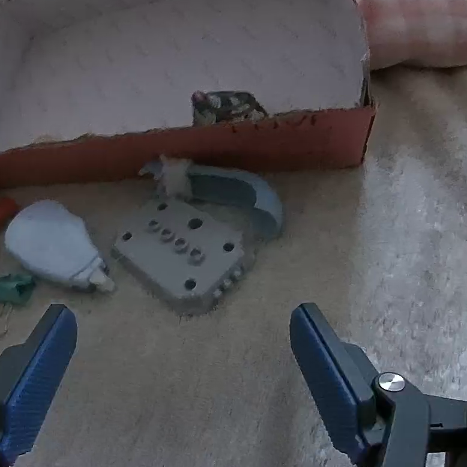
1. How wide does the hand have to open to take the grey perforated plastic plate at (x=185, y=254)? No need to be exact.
~4 centimeters.
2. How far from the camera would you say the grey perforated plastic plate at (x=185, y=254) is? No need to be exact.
~16 centimeters.
